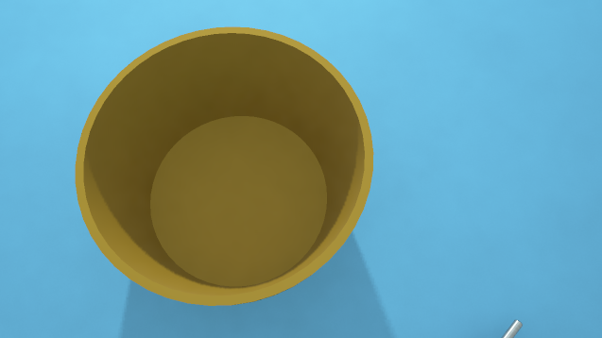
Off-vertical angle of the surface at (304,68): 8°
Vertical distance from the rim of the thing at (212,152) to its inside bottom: 0.070 metres
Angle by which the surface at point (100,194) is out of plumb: 9°
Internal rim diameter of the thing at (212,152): 0.132 metres
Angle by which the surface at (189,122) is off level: 76°
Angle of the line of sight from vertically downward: 21°
